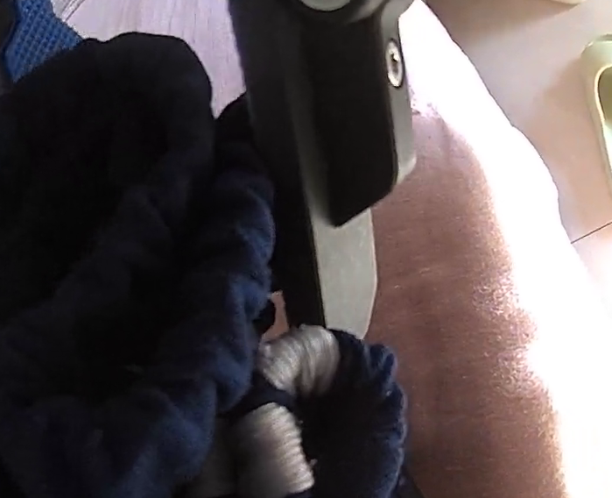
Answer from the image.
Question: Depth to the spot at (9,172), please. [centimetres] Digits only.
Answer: 7.0

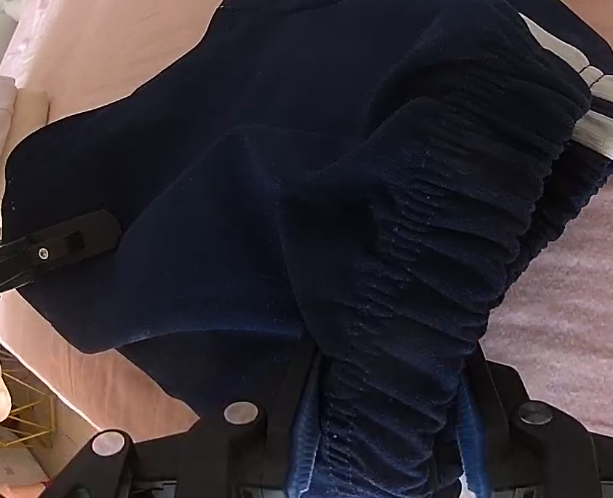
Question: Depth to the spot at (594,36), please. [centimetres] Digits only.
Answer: 11.1

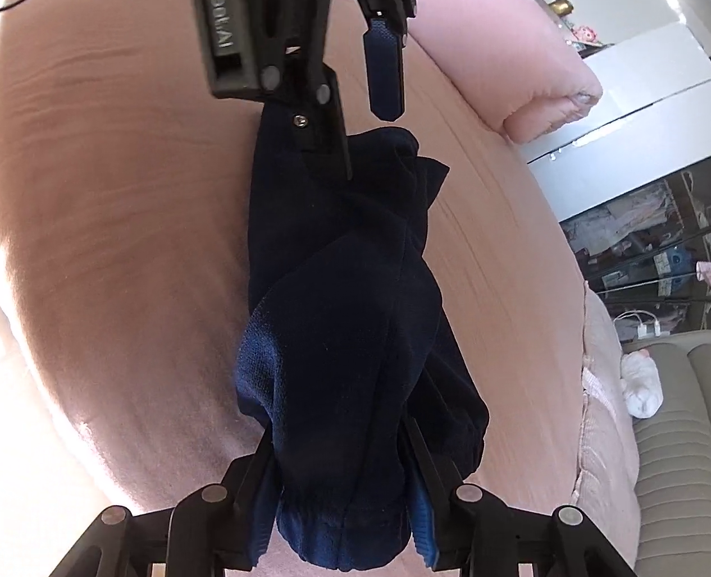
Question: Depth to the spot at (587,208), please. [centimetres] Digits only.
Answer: 164.7

